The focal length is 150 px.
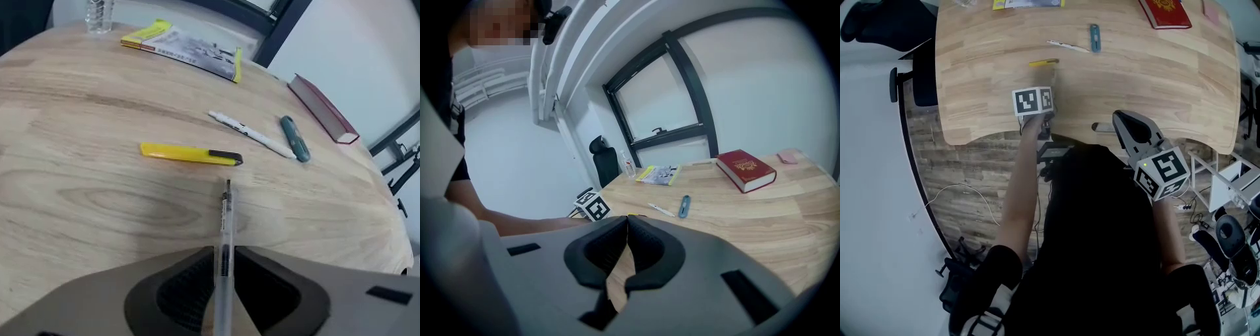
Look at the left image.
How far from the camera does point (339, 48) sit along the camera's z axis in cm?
59.0

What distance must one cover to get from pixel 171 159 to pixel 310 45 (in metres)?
1.030

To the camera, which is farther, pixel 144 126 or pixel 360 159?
pixel 360 159

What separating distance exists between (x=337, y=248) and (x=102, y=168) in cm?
28.7

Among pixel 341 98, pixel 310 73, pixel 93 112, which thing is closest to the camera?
pixel 93 112

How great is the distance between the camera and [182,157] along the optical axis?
14.7cm

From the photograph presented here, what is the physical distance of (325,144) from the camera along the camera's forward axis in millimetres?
314

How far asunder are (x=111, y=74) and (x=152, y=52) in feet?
0.411

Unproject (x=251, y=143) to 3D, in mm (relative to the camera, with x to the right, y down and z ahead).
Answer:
(57, -34, 204)

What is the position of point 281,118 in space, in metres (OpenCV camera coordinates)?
(0.139, -0.099, 0.274)

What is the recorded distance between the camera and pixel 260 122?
246 millimetres

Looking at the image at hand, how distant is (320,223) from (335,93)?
1190 mm

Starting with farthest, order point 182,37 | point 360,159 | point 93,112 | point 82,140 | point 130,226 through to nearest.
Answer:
point 360,159, point 182,37, point 93,112, point 82,140, point 130,226

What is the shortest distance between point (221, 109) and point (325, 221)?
8.75 inches

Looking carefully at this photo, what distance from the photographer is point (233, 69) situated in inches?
12.07

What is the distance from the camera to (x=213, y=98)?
0.234 meters

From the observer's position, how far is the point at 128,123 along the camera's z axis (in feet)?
0.500

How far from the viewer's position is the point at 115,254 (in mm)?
89

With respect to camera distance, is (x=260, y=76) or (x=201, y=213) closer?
(x=201, y=213)

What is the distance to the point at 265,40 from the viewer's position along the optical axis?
64.2 cm

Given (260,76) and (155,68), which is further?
(260,76)

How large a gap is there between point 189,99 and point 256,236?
0.638 ft

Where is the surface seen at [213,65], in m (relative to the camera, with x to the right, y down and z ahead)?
(0.004, -0.211, 0.283)
